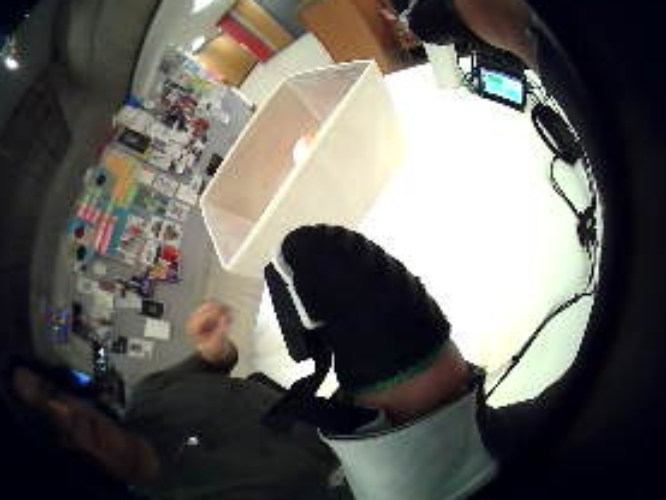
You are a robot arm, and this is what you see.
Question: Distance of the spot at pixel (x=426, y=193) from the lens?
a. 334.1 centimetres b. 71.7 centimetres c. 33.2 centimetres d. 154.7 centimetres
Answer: c. 33.2 centimetres

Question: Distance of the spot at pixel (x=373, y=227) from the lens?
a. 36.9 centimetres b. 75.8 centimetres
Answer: a. 36.9 centimetres

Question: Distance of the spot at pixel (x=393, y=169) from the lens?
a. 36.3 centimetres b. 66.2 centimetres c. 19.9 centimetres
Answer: a. 36.3 centimetres

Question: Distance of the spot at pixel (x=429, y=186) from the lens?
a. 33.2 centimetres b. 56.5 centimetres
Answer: a. 33.2 centimetres

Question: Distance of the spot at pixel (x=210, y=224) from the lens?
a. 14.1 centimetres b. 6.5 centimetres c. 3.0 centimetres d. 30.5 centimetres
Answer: d. 30.5 centimetres

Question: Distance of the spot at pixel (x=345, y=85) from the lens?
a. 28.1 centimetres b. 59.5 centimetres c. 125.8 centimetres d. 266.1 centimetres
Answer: a. 28.1 centimetres

